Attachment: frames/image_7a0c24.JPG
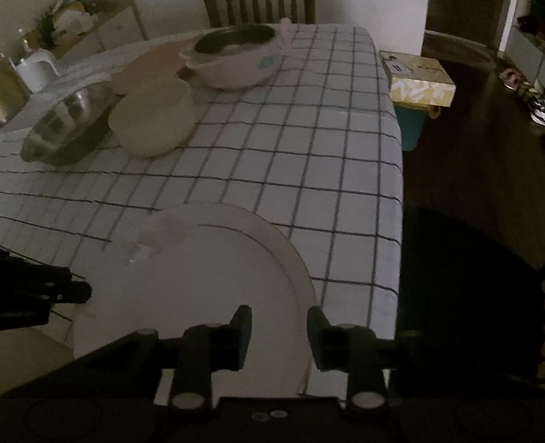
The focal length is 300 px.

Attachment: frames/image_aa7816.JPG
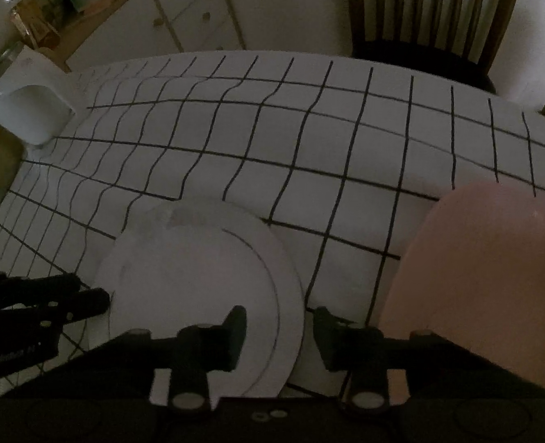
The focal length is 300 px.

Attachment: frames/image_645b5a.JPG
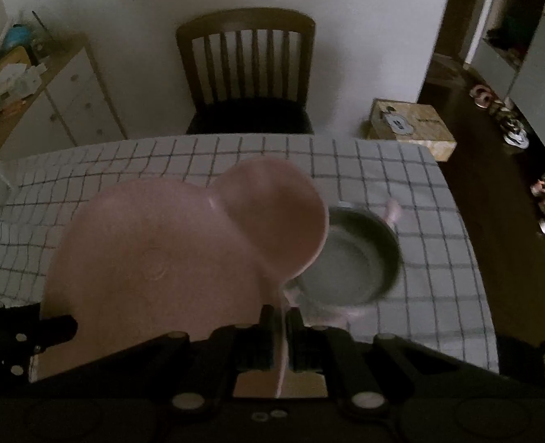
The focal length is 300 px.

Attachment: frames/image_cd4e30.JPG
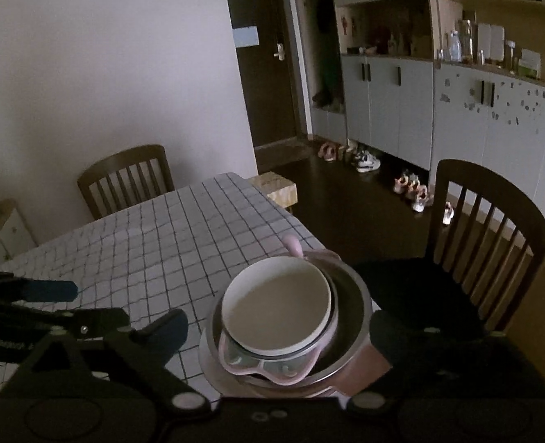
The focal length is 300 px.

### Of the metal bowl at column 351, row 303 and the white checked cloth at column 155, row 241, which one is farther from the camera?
The white checked cloth.

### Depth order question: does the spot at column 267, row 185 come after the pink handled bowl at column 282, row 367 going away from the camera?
Yes.

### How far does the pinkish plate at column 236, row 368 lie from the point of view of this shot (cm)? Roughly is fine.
26 centimetres.

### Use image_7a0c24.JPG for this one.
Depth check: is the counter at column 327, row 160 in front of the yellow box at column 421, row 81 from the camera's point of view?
Yes.

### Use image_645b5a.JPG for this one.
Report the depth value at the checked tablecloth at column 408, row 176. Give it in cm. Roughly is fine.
47 centimetres.

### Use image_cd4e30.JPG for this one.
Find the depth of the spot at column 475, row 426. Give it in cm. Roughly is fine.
4 centimetres.

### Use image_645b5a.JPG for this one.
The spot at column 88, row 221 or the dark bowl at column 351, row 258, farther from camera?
The dark bowl at column 351, row 258.

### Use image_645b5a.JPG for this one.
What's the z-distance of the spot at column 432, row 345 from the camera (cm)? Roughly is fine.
32 centimetres.

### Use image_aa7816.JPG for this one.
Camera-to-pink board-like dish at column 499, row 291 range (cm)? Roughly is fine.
14 centimetres.

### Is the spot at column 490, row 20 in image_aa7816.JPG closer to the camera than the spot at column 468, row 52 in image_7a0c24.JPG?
Yes.

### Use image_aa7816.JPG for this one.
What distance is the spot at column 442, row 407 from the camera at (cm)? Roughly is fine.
5 centimetres.

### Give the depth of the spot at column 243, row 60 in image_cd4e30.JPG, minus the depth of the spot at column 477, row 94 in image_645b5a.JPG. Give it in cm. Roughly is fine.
97 centimetres.

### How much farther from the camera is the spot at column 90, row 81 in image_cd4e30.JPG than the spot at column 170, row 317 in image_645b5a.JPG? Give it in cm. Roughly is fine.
96 centimetres.

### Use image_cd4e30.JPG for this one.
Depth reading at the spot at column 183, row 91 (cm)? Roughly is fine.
136 centimetres.

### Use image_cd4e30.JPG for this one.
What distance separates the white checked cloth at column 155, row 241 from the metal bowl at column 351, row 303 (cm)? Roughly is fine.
49 centimetres.

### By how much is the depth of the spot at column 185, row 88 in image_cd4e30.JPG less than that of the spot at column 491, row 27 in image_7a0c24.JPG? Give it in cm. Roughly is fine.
55 centimetres.

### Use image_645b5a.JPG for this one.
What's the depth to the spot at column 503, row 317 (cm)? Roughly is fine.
105 centimetres.

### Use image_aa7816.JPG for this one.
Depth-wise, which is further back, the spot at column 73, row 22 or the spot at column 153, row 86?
The spot at column 73, row 22.

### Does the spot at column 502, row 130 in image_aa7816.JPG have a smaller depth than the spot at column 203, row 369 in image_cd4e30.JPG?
Yes.

